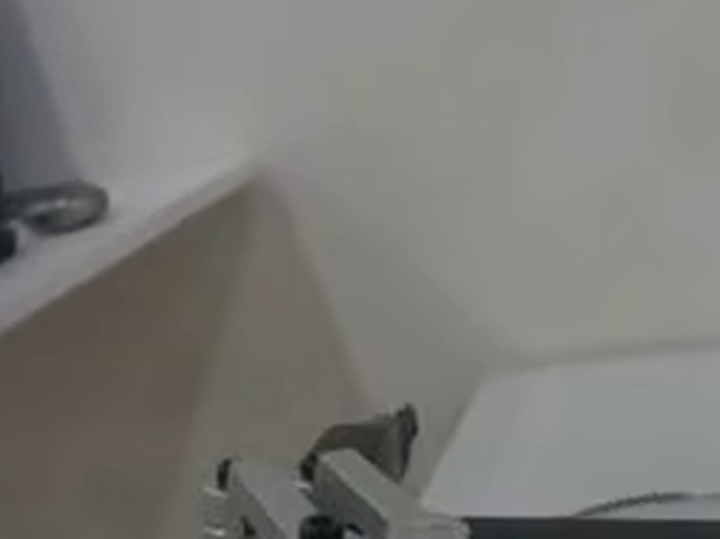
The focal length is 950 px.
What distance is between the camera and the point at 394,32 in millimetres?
721

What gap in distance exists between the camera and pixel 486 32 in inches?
27.30

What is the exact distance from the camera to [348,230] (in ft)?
2.613

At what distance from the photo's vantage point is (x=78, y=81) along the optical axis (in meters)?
0.845

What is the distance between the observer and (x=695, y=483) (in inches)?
21.72

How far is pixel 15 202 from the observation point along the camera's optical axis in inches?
28.93

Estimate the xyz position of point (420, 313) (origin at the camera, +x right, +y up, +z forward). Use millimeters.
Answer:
(53, -36, 798)

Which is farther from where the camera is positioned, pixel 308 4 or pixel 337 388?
pixel 337 388

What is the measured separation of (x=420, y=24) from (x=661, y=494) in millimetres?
383

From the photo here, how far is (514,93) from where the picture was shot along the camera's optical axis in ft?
2.299

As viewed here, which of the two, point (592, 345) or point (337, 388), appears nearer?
point (592, 345)

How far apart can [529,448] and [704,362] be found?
151 millimetres

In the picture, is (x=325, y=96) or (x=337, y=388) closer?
(x=325, y=96)

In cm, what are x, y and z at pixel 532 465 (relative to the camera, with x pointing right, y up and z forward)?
(11.5, -13.0, 62.5)

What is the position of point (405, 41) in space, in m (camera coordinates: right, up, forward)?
(0.036, 0.174, 0.721)

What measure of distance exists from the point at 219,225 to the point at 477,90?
0.260 m

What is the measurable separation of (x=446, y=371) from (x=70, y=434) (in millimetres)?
392

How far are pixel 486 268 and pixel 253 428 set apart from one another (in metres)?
0.280

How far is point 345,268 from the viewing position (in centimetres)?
81.0

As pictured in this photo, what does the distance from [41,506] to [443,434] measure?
44.1 centimetres

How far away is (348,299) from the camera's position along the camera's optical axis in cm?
82.0
